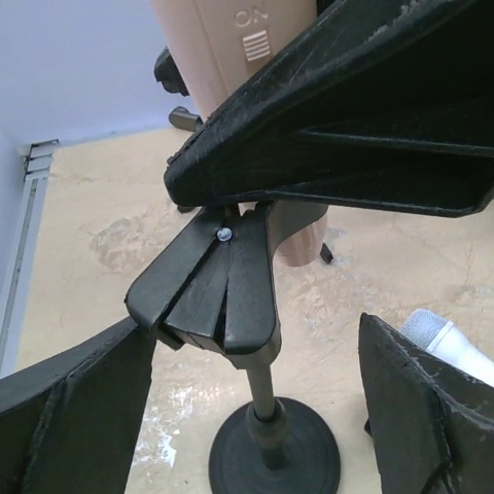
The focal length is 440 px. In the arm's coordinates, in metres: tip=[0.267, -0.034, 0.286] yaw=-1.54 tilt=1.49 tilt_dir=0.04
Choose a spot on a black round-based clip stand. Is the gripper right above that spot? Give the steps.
Black round-based clip stand: pixel (291, 468)
Where the gripper would land: (257, 323)
Offset right in the picture ≈ -0.010 m (as if seen from straight overhead; perspective puts the point's pixel right of the landing spot)
Offset up in the picture ≈ 0.006 m (as if seen from straight overhead; perspective puts the point's pixel below the landing spot)
Picture right, in the arm's axes = (cos(yaw), sin(yaw)) = (cos(-1.54), sin(-1.54)) = (0.031, -1.000)
Picture up, in the arm's axes = (-sin(yaw), cos(yaw)) = (1.000, 0.031)
Move = offset right × picture right + offset up × picture up = -0.010 × (0.031, -1.000) + 0.006 × (1.000, 0.031) = (0.006, 0.010) m
Goal = tip + move = (0.267, -0.034) + (0.006, 0.010) = (0.273, -0.024) m
Distance to move = √(0.006² + 0.010²) = 0.012 m
Lined up (within 0.02 m)? 0.012 < 0.02, so yes
